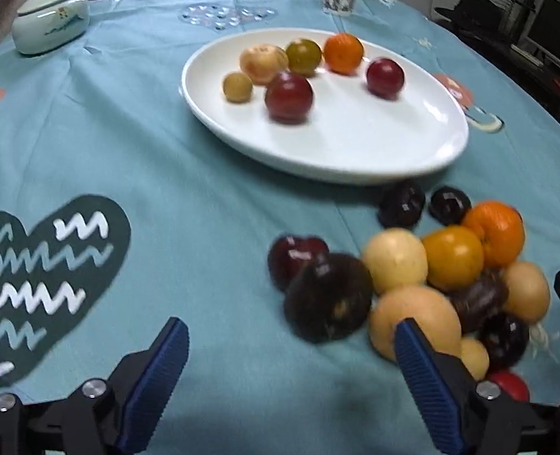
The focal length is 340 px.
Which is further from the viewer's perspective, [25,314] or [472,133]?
[472,133]

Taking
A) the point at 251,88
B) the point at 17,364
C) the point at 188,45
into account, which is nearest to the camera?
the point at 17,364

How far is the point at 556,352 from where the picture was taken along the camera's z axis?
158mm

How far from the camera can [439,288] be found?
17.5 centimetres

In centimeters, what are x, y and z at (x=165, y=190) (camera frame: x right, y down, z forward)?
(-7.6, -2.5, 21.5)

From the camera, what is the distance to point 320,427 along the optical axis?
0.132 meters

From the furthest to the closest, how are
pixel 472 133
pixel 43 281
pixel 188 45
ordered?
pixel 188 45 → pixel 472 133 → pixel 43 281

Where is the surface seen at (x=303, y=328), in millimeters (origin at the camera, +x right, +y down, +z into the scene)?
(11, 46, 148)

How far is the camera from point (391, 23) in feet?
1.710

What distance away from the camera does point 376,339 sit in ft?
0.492

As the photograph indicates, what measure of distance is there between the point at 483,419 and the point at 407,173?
0.537ft

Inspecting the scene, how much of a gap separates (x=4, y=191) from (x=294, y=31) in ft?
1.110

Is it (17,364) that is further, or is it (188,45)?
(188,45)

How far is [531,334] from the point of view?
0.169 metres

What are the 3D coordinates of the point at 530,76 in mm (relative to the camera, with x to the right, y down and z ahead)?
(821, -506, 802)

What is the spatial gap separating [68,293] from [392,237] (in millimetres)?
179

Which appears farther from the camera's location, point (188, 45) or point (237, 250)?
point (188, 45)

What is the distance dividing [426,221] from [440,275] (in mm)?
62

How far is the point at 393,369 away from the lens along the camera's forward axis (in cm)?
15.3

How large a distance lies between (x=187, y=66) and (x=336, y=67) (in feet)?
0.518

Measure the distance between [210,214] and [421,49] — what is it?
443 millimetres

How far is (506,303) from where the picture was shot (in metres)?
0.159

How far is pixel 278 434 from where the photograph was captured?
129mm
